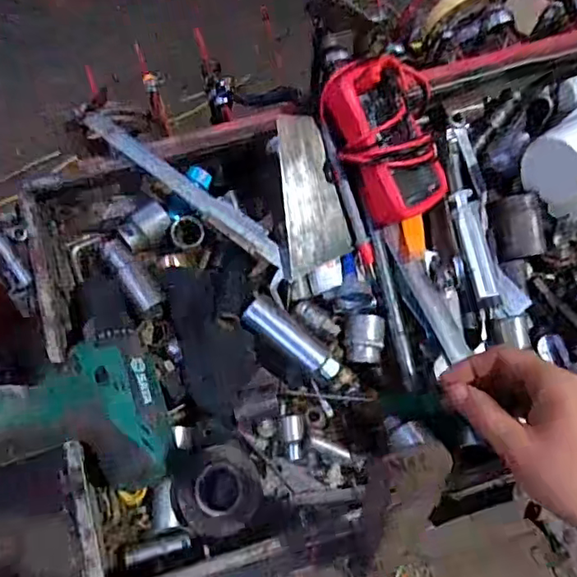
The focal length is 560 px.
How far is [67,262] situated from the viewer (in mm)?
514

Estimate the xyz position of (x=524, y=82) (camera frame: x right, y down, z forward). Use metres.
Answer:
(0.230, -0.201, 0.545)

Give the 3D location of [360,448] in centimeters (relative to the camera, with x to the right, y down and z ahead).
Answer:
(6.1, 13.6, 47.7)

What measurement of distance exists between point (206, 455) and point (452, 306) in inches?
9.57

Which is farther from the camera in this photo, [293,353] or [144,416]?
[293,353]

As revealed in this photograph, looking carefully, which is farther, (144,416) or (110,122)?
(110,122)

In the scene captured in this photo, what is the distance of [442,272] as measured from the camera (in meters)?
0.50

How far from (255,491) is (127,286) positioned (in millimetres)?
205

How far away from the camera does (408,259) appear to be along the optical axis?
50.2 centimetres

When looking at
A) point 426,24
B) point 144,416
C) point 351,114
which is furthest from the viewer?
point 426,24

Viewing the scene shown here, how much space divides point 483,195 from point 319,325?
0.647ft

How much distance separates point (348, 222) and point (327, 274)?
51mm

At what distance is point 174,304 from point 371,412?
0.20m

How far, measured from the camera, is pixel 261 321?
0.46 m

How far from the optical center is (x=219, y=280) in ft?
1.66

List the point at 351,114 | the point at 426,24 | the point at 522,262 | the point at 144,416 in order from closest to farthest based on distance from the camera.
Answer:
the point at 144,416 < the point at 351,114 < the point at 522,262 < the point at 426,24

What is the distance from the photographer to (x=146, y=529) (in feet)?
1.45

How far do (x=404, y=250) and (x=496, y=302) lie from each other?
0.09m

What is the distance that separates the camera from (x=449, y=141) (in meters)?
0.55

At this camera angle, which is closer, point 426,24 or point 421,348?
point 421,348

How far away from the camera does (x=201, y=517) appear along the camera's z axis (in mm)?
418

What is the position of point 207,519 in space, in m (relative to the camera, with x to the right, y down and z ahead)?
(-0.060, 0.172, 0.417)

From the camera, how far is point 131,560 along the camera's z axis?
1.421 feet
